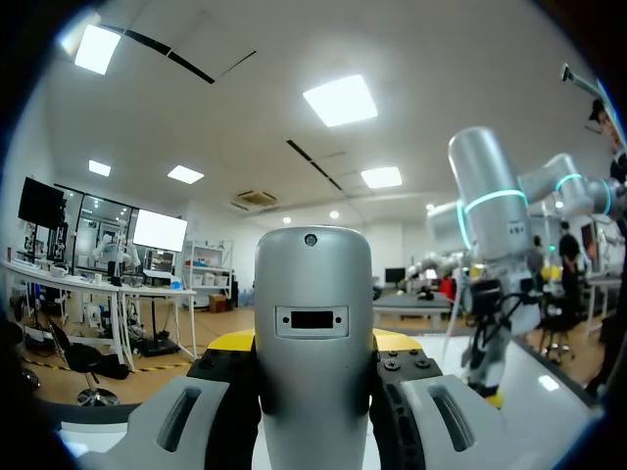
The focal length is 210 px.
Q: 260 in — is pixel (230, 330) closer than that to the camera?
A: yes
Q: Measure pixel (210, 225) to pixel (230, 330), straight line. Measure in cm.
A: 282.7 cm
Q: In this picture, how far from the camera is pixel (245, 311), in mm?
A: 4439 mm
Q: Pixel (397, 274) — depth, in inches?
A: 183.7 in
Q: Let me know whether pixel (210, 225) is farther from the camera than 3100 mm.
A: yes
